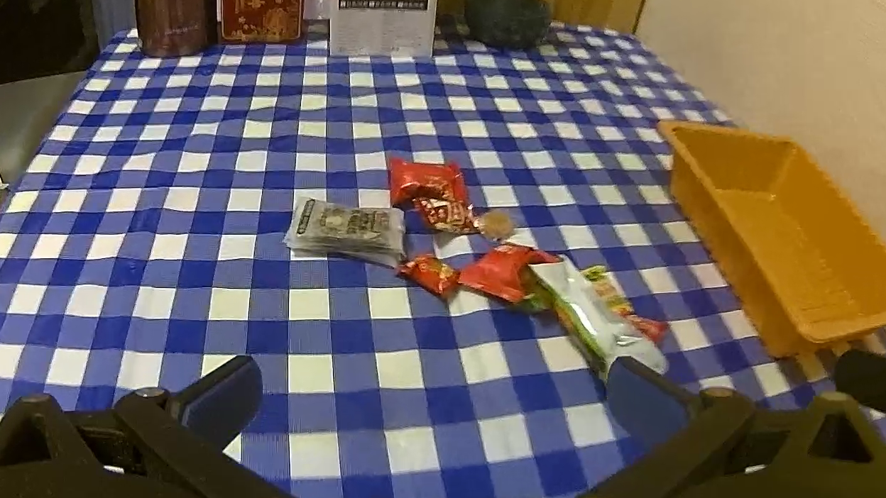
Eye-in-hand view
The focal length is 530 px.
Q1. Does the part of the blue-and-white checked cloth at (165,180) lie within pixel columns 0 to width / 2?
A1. yes

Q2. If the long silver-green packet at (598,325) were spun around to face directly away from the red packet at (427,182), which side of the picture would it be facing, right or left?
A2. right

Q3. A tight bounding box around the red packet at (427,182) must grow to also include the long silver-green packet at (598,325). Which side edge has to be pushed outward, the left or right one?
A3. right

